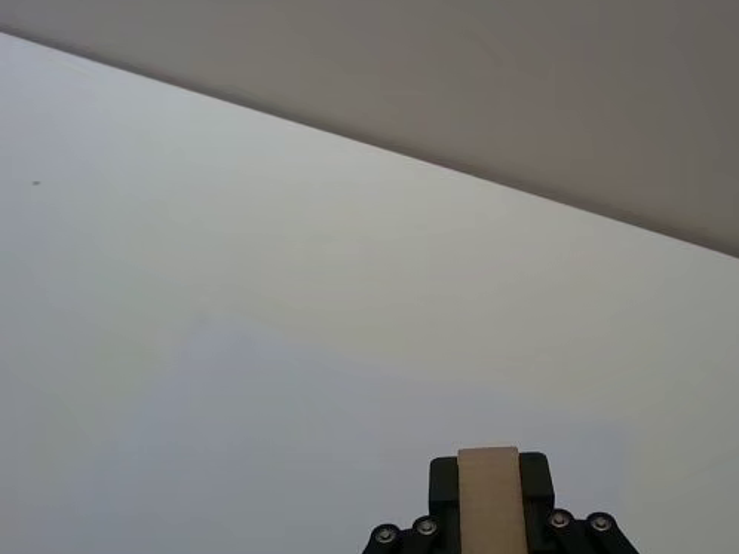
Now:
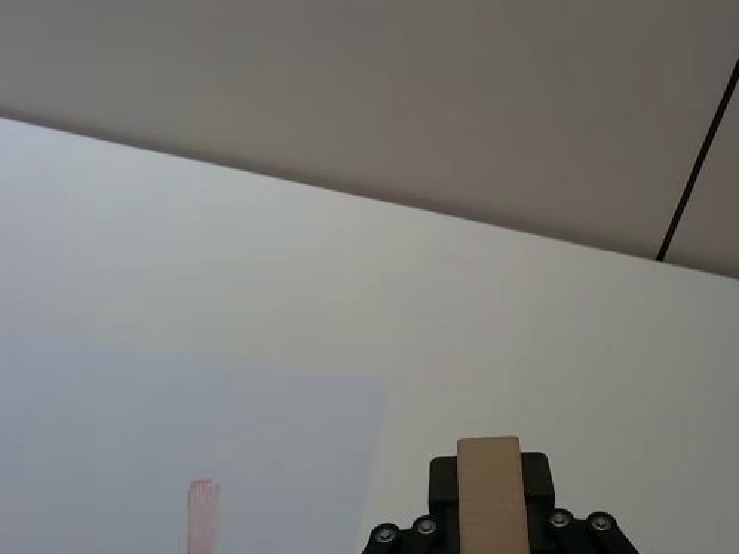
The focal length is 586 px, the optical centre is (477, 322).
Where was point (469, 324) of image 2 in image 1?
[697, 367]
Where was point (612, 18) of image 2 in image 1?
out of view
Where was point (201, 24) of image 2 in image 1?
[438, 22]
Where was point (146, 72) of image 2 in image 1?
[372, 66]
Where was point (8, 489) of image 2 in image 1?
[239, 480]
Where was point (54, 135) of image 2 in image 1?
[275, 123]
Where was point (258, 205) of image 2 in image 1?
[468, 211]
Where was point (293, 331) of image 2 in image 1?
[510, 351]
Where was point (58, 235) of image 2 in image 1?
[280, 222]
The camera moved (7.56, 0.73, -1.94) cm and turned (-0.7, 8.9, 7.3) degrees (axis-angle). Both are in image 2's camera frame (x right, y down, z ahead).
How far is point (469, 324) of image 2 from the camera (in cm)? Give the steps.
Match in image 1: (697, 367)
Lens distortion: small
Without the rotation = (697, 367) rotated by (0.7, -8.9, -7.3) degrees = (601, 337)
Disparity in x = 601 - 469 = 132 px
Pixels from centre = 601 - 477 = 124 px
Depth = (focal length · move right - pixels from centre · move ahead) / disparity = (586 · 7.56 - 124 · (-1.94)) / 132 = (4430.16 - (-240.56)) / 132 = 4670.72 / 132 = 35.4 cm
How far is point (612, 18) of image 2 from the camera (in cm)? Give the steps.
Match in image 1: out of view, so can't triangulate
Depth by eye ≈ 33.3 cm
